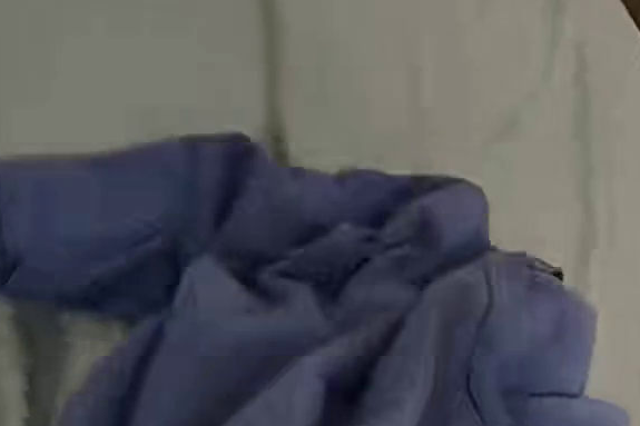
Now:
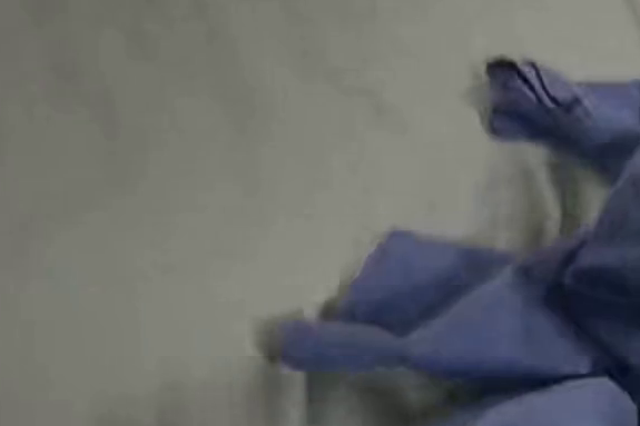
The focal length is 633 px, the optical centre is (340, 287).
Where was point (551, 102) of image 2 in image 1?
[9, 239]
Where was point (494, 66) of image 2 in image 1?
out of view
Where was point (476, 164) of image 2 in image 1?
out of view
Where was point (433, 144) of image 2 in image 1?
out of view
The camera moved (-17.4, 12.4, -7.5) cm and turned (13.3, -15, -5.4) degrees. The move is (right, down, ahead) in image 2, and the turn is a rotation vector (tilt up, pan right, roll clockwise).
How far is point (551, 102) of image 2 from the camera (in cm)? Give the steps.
Match in image 1: (9, 239)
Lens distortion: too large to triangulate
Depth by eye ≈ 31.2 cm
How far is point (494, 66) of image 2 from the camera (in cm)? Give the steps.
Match in image 1: out of view, so can't triangulate
Depth by eye ≈ 33.1 cm
